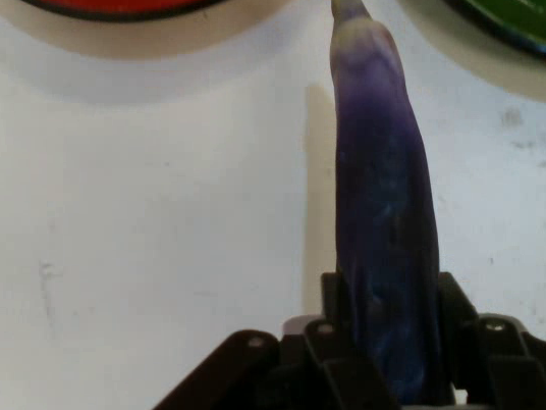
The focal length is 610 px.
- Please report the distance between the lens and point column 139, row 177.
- 31.7 cm
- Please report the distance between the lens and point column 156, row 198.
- 31.4 cm
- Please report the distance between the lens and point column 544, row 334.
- 27.9 cm
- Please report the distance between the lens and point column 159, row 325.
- 30.5 cm
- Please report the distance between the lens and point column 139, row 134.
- 32.1 cm
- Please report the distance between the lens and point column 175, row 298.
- 30.6 cm
